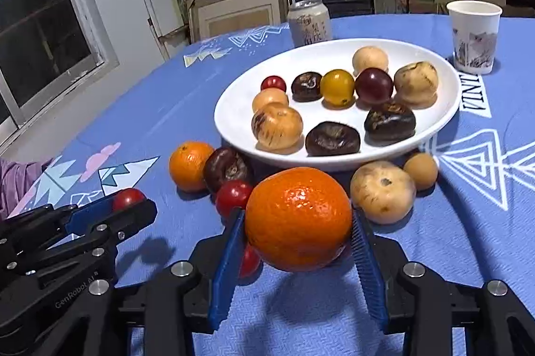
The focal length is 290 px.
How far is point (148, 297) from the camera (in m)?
0.061
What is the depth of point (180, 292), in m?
0.066
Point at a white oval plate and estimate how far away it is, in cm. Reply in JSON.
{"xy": [227, 112], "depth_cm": 30.2}
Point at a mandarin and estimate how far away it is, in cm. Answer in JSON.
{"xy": [298, 217], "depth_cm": 10.4}
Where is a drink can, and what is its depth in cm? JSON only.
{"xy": [308, 22], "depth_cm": 40.2}
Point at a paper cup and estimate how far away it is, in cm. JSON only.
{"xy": [473, 35], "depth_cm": 28.2}
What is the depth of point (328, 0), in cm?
130.4
